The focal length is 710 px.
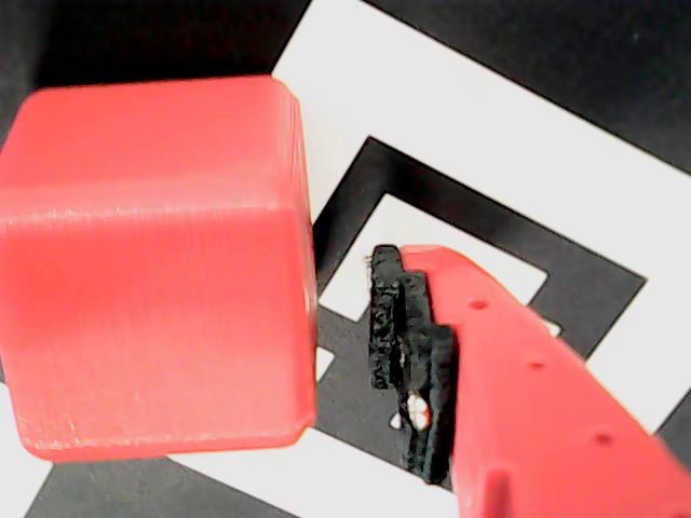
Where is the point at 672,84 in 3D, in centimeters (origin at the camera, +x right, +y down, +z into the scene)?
(3.2, -1.8, 7.3)

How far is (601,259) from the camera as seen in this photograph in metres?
0.08

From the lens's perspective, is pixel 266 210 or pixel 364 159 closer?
pixel 266 210

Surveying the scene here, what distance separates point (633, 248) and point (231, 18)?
0.166ft

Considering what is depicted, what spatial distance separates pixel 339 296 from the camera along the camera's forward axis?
83 mm

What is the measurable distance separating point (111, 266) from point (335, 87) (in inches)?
1.24

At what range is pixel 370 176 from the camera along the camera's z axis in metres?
0.08

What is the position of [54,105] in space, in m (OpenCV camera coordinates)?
(-0.031, -0.015, 0.067)

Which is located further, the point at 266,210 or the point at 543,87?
the point at 543,87

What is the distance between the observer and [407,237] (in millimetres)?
80

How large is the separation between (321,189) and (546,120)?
2.5 cm

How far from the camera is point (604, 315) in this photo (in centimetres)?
8.3

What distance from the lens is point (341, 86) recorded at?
74mm

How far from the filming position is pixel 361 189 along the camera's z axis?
7.8cm

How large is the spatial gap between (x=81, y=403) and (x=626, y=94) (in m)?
0.06

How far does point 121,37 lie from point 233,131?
2.2 centimetres

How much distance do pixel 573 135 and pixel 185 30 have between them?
0.139ft

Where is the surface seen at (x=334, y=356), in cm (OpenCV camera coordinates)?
(-0.4, 1.2, 8.6)

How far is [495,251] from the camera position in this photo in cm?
8.0

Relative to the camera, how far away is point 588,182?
77 millimetres
